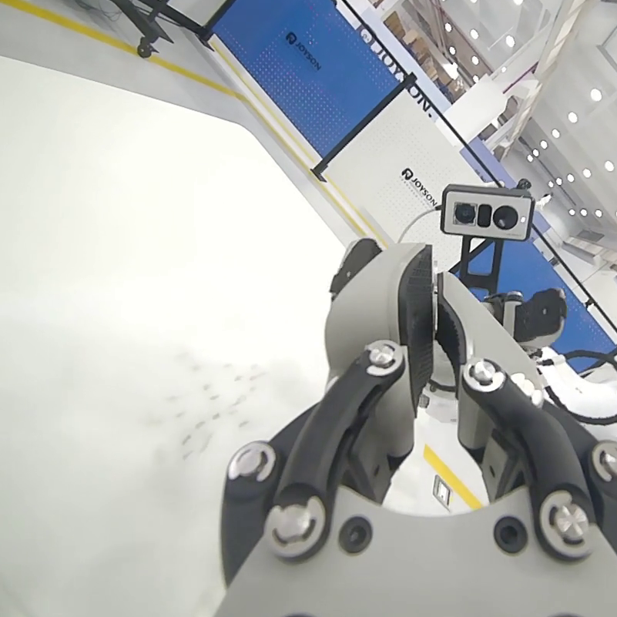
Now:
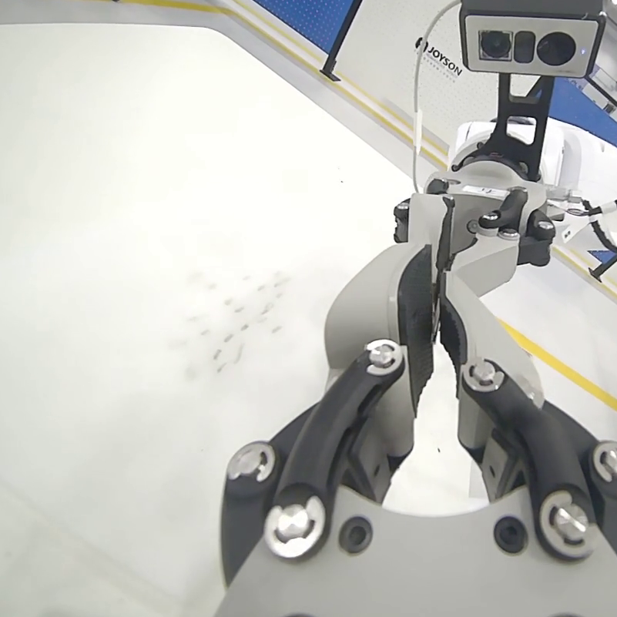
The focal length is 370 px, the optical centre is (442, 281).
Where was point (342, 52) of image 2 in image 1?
[335, 160]
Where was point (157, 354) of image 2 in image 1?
[133, 429]
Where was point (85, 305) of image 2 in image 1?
[80, 365]
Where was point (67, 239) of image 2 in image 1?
[79, 295]
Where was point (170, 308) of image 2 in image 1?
[155, 384]
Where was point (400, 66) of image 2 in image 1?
[384, 185]
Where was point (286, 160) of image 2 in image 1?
[282, 258]
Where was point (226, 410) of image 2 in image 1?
[183, 501]
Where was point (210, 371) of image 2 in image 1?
[177, 457]
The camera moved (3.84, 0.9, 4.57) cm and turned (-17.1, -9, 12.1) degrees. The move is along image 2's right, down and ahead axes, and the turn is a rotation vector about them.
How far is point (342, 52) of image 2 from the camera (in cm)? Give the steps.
Same point in image 1: (335, 160)
Lens distortion: small
With the camera's turn undone = (335, 160) rotated by (17.1, 9, -12.1) degrees = (347, 53)
Disparity in x = 347 − 342 = 5 px, too small to triangulate
Estimated depth ≈ 298.7 cm
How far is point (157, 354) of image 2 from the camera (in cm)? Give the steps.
Same point in image 1: (133, 429)
Lens distortion: too large to triangulate
Estimated depth ≈ 21.9 cm
